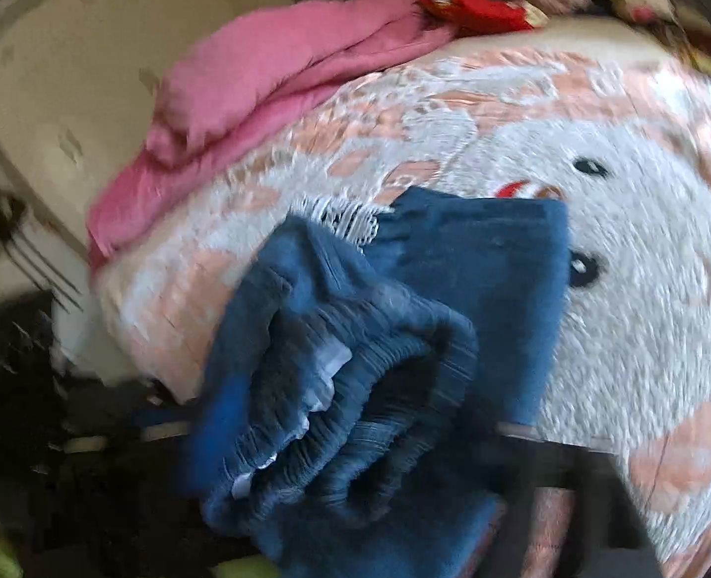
Query: Compared with point 514,132, is point 280,131 closer to the camera?
A. No B. Yes
Result: A.
Query: Checking: how far is point 315,331 from my camera right now?
A. 29.7 centimetres B. 16.8 centimetres C. 5.4 centimetres D. 9.5 centimetres
Result: D.
Query: Tell me the distance from the viewpoint to point 283,466.
A. 16.8 centimetres B. 9.0 centimetres C. 4.8 centimetres
Result: B.
Query: What distance separates point 514,132 from point 280,131?
A. 257.2 centimetres B. 51.6 centimetres C. 88.2 centimetres D. 150.6 centimetres
Result: B.
Query: depth of point 392,507
A. 32.1 centimetres B. 10.1 centimetres C. 18.0 centimetres
Result: B.
Query: What distance is point 220,410 from the camera at?
A. 9.2 centimetres B. 19.3 centimetres C. 40.7 centimetres
Result: A.
Query: Could you work out the distance between point 220,410 and point 392,507?
A. 17.1 centimetres B. 3.7 centimetres C. 7.9 centimetres
Result: C.
Query: Tell me the distance between point 200,189 and point 315,331.
A. 62.4 centimetres B. 6.7 centimetres C. 29.6 centimetres D. 14.1 centimetres
Result: A.
